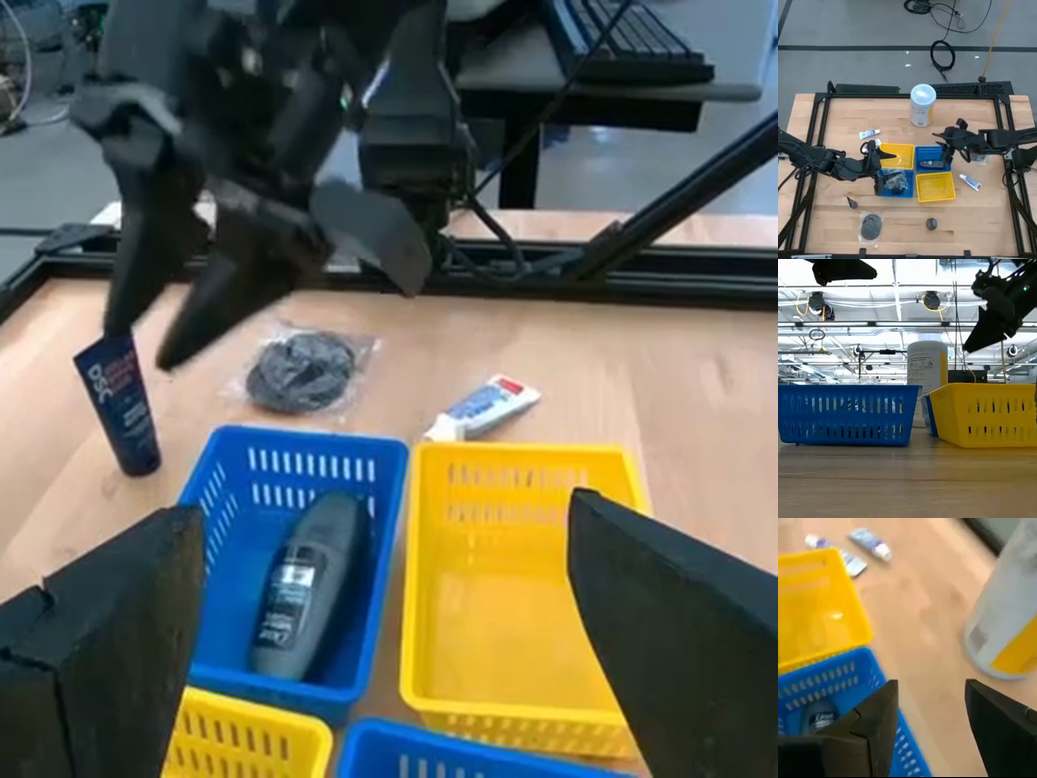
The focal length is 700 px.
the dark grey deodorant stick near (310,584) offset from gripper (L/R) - left: 14 mm
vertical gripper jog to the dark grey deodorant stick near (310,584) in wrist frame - down: 146 mm
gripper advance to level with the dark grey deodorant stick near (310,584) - 191 mm
